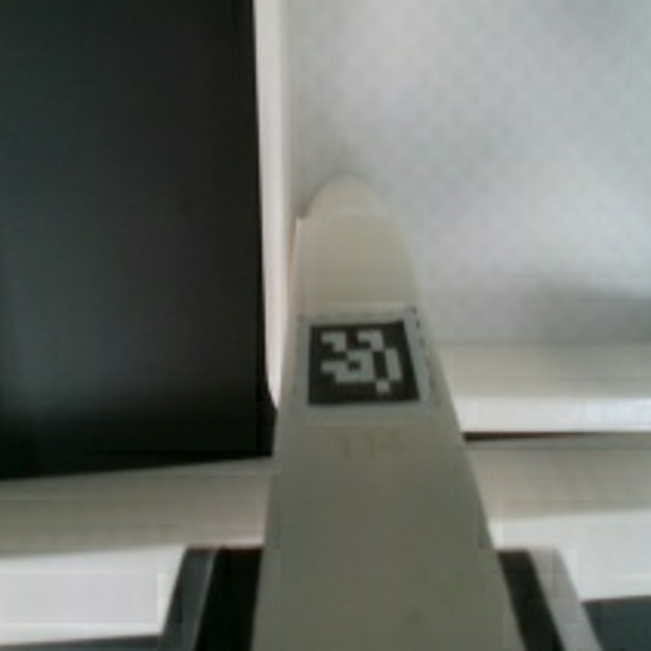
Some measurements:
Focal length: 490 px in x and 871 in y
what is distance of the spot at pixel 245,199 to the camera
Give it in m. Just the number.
0.17
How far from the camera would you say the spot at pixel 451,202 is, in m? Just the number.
0.17
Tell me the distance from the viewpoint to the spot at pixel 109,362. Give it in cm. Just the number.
18
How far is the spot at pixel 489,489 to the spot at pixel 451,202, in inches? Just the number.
2
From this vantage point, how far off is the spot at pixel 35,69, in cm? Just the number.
16
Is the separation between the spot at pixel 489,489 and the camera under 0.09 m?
no
